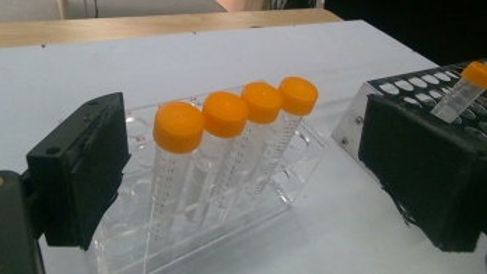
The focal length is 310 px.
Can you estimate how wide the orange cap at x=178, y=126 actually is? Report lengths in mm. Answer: 20 millimetres.
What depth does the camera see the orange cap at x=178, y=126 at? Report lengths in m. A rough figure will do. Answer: 0.12 metres.
